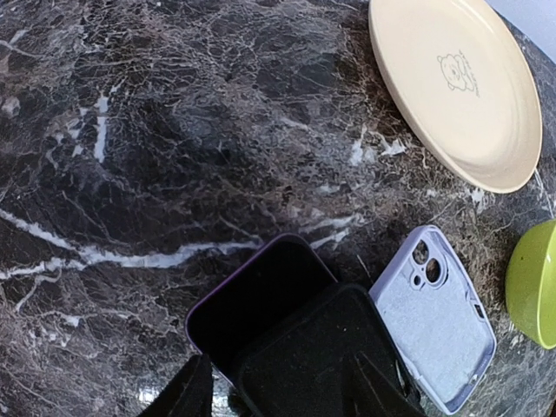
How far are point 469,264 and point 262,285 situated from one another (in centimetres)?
16.4

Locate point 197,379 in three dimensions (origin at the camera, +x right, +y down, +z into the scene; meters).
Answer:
(-0.021, 0.049, 0.075)

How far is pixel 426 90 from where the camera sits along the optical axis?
0.182 m

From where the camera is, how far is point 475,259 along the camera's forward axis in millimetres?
192

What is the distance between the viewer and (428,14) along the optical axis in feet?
0.611

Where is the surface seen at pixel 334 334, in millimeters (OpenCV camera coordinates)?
(29, 56, 126)

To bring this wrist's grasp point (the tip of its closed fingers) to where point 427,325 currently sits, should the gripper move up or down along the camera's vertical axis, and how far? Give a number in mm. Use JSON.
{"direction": "down", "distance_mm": 21}

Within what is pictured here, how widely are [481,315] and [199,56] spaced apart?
0.890ft

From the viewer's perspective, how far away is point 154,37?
5.88 inches

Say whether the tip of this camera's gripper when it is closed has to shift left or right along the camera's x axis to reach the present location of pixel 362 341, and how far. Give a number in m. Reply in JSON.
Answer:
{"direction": "right", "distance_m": 0.042}

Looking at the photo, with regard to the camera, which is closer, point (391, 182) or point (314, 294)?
point (314, 294)

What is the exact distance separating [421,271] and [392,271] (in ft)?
0.081

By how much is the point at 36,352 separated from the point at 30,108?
0.478 feet

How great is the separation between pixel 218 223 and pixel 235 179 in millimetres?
25

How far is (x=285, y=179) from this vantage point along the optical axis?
16.2cm

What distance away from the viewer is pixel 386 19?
0.548 feet

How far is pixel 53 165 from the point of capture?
0.134m

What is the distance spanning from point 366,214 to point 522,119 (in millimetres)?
197

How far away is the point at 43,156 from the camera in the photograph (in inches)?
5.24

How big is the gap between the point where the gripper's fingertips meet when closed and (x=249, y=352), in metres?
0.024

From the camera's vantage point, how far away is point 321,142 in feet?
0.550

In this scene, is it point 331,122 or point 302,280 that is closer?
point 302,280

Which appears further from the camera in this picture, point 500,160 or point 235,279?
point 500,160

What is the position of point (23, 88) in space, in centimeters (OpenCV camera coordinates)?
(-15.4, -7.6, 13.0)

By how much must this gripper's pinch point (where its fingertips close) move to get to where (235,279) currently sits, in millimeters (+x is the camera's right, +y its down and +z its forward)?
(-19, -22, 42)
